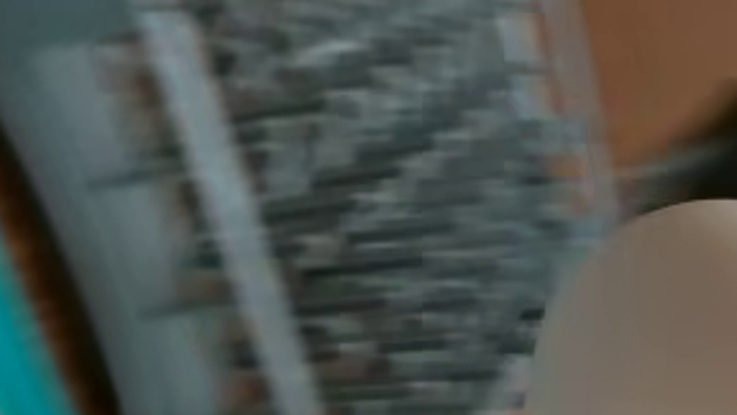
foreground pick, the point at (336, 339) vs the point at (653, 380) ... The point at (653, 380)
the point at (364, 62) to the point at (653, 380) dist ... 19.5in
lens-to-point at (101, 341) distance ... 13.9in
